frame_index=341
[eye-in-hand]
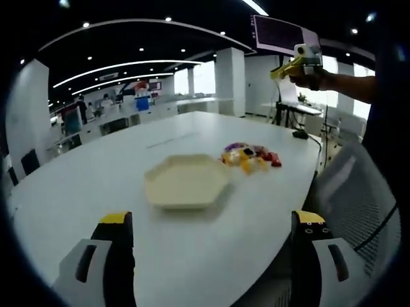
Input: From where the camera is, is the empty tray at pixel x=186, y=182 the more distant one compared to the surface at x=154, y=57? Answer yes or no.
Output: no
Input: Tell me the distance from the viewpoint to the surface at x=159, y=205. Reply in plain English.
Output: In camera coordinates, the surface at x=159, y=205 has a depth of 0.22 meters.
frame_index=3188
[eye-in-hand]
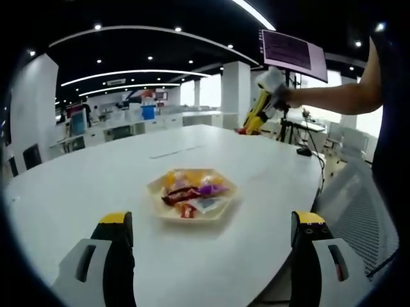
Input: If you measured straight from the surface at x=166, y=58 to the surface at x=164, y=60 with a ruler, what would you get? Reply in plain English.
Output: Between the surface at x=166, y=58 and the surface at x=164, y=60, the distance is 0.14 meters.
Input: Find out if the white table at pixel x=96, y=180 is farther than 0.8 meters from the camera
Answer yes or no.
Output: no
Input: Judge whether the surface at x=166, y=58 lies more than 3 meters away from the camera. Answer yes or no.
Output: yes
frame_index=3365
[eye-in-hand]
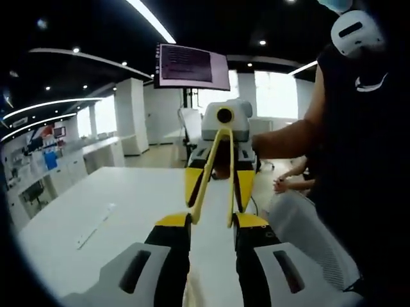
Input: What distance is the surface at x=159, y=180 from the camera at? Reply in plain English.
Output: The scene depth at the surface at x=159, y=180 is 0.73 meters.
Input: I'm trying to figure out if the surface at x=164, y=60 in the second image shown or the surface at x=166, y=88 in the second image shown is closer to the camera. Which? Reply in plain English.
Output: In the depth comparison of the surface at x=164, y=60 in the second image shown and the surface at x=166, y=88 in the second image shown, the closer one is the surface at x=164, y=60 in the second image shown.
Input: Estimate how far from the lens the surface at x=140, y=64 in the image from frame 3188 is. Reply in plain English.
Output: The estimated depth of the surface at x=140, y=64 in the image from frame 3188 from the camera is 3.66 meters.
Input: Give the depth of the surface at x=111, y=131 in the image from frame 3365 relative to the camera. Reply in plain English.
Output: Measured from the camera, the surface at x=111, y=131 in the image from frame 3365 is 4.21 meters away.
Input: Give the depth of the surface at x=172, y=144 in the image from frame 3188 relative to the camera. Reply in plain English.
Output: The surface at x=172, y=144 in the image from frame 3188 is at a depth of 0.75 meters.
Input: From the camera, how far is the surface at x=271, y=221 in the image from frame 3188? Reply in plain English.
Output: From where the picture was taken, the surface at x=271, y=221 in the image from frame 3188 is about 0.24 meters away.
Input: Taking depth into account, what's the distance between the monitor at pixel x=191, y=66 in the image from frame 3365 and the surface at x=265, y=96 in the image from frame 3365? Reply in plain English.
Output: In the real scene, the monitor at pixel x=191, y=66 in the image from frame 3365 and the surface at x=265, y=96 in the image from frame 3365 are separated by 4.29 meters, point to point.
